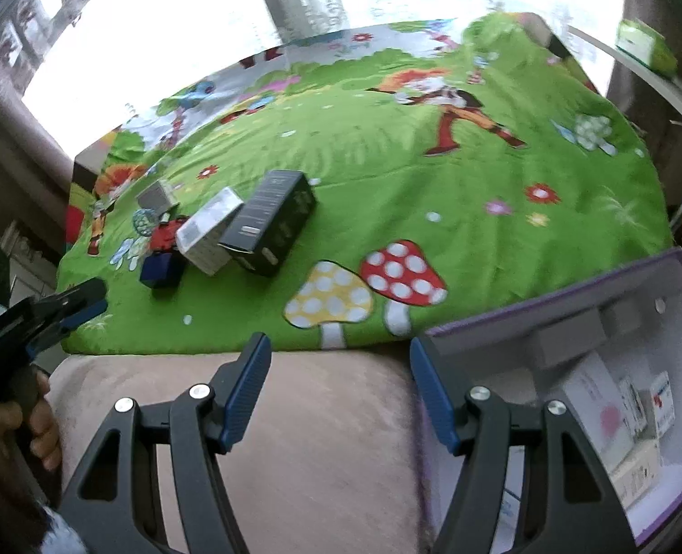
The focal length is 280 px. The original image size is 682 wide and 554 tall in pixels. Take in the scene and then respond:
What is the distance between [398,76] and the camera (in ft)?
1.179

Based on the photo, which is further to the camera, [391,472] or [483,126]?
[483,126]

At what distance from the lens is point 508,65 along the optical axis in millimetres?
256

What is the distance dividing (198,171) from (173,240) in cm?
17.1

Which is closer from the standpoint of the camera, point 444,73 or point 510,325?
point 510,325

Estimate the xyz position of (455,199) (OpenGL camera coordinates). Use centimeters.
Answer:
(9.4, 6.3, -21.0)

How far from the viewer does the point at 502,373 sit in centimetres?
21.1

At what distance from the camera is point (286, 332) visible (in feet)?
0.630

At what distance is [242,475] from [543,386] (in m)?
0.257

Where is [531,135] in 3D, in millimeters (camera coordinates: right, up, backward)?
(208, 151, -222)

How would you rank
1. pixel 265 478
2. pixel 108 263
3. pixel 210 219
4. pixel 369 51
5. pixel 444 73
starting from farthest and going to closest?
pixel 369 51 > pixel 444 73 > pixel 108 263 > pixel 210 219 > pixel 265 478

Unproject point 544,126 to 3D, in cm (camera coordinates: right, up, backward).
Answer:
(21.8, 15.7, -20.5)

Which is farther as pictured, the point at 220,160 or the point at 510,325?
the point at 220,160

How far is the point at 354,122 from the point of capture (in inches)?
12.01

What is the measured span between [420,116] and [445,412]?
31.2 centimetres

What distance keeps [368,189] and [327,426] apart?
0.193 m

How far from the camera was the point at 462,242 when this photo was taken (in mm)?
190

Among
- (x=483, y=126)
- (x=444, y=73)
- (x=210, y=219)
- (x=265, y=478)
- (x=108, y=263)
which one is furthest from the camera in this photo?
(x=444, y=73)

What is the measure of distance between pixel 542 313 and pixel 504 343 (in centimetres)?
7.0

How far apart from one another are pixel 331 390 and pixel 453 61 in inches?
19.80

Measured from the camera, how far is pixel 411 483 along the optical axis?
0.387 ft

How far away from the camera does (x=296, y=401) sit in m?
0.139

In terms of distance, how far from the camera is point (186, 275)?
0.250m
